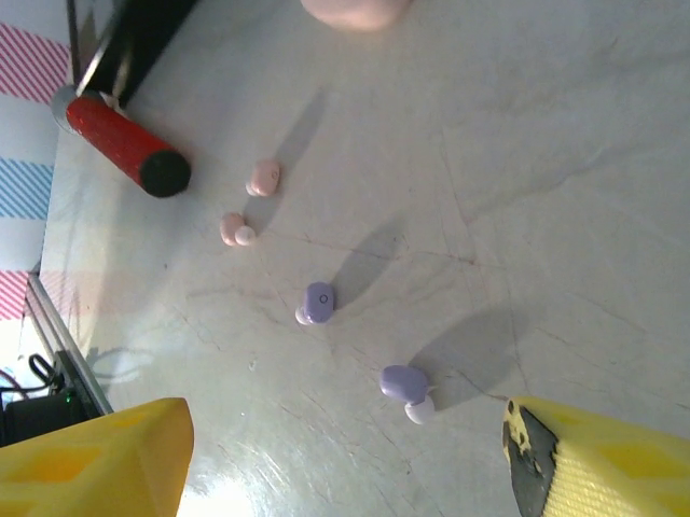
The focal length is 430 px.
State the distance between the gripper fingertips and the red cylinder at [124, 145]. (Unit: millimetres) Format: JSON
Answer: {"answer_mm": 316}
